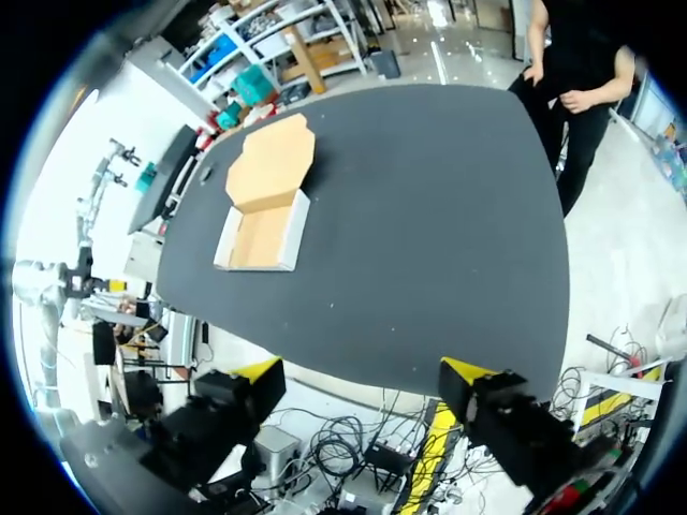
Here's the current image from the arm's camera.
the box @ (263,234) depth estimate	431 mm
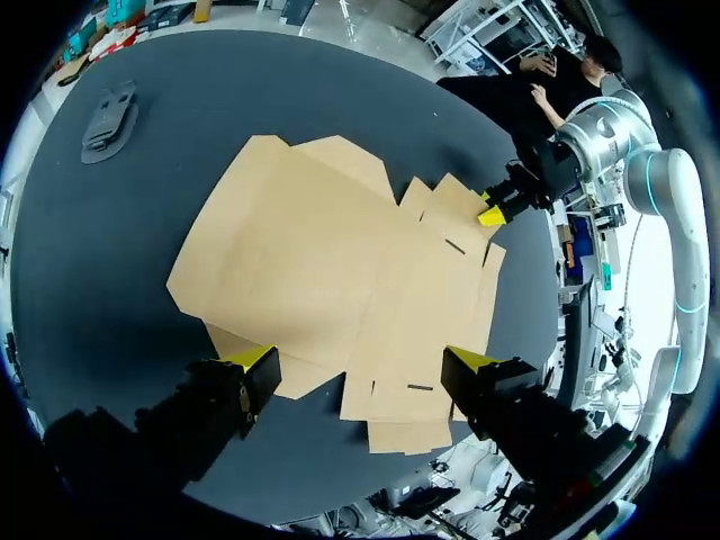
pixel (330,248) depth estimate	224 mm
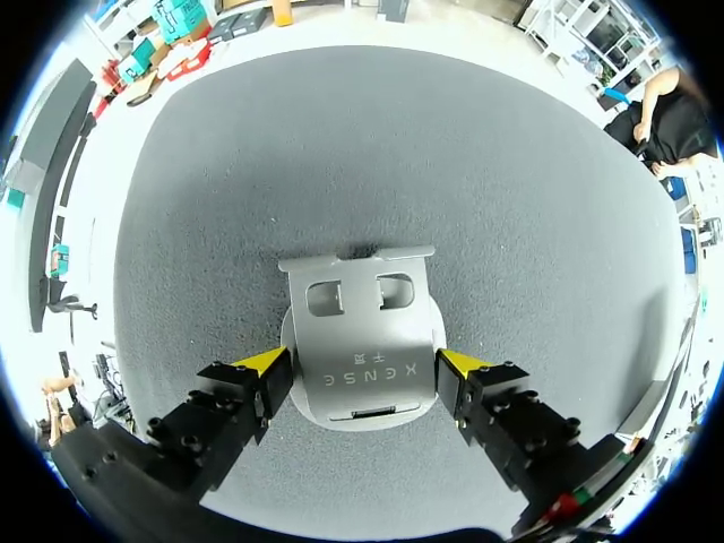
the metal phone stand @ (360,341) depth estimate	94 mm
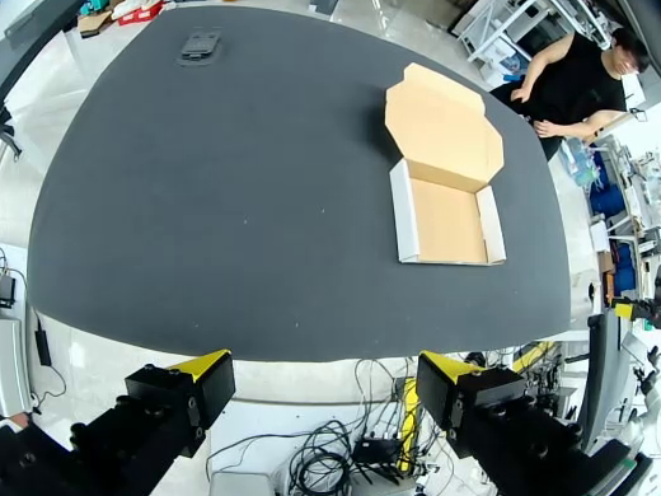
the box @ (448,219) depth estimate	404 mm
